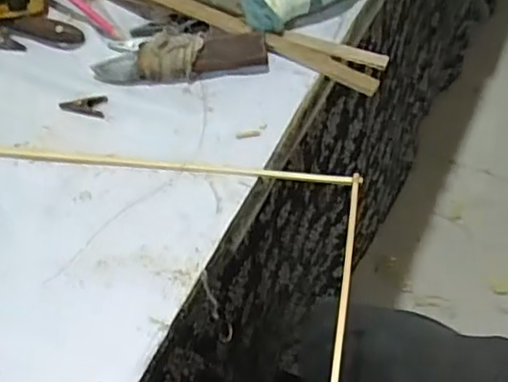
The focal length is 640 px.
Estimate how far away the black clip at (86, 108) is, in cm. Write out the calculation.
Opposite edges: (58, 104), (103, 111)
Physical span ≈ 3.7 cm
Span in pixels = √((103 − 58)² + (111 − 104)²) = 46 px
Depth = focal length × physical span ÷ span in pixels = 640 × 3.7 ÷ 46 = 51.5 cm
